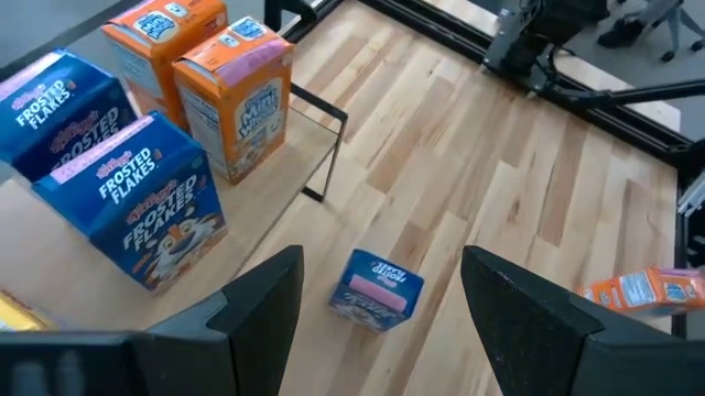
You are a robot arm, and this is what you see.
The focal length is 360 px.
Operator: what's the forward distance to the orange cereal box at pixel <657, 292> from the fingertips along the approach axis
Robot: 23.6 centimetres
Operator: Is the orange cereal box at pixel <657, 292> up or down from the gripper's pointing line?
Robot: down
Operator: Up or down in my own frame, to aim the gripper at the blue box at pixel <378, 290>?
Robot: down
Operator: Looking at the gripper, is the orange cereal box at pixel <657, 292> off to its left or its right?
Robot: right
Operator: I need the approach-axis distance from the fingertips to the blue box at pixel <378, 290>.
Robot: 18.1 centimetres
